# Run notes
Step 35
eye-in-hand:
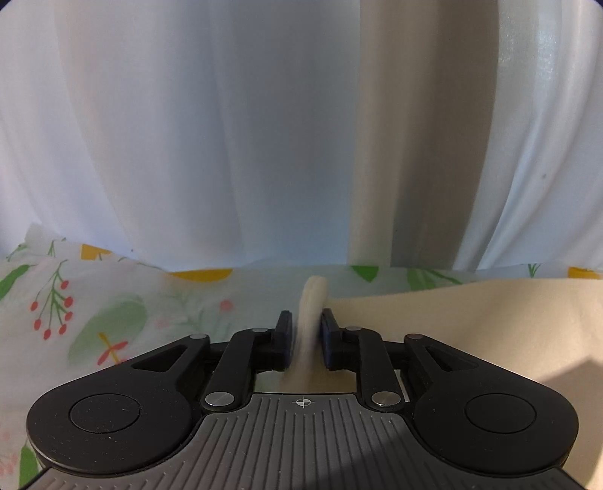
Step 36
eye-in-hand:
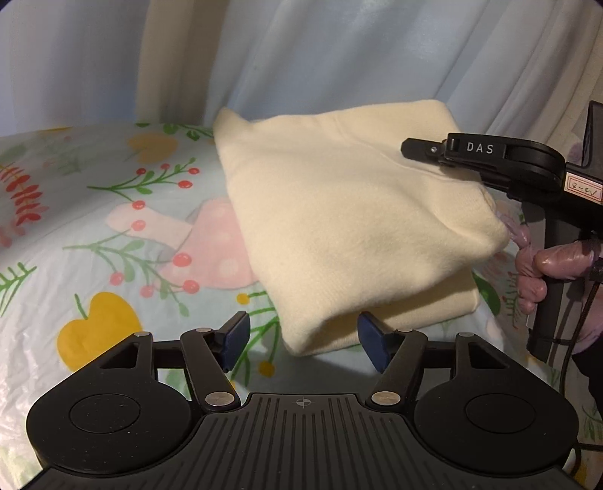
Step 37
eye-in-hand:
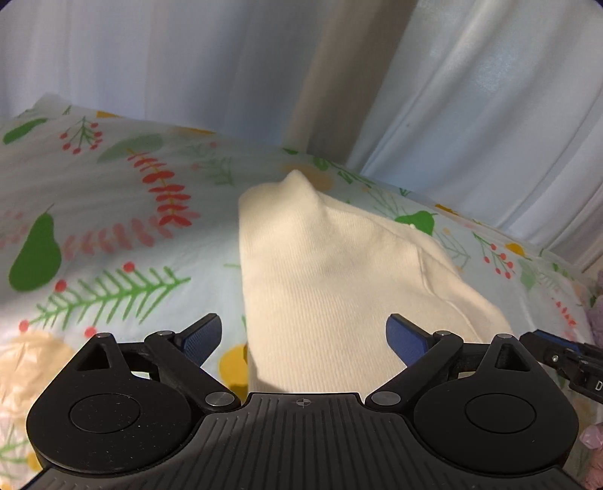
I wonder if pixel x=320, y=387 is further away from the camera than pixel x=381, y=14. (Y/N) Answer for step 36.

N.

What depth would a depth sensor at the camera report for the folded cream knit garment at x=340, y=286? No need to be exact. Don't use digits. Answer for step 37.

Eighteen centimetres.

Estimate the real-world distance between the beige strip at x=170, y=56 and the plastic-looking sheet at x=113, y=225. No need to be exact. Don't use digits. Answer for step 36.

Twenty-three centimetres.

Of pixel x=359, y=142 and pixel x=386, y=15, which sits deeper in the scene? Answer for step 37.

Pixel x=359, y=142.

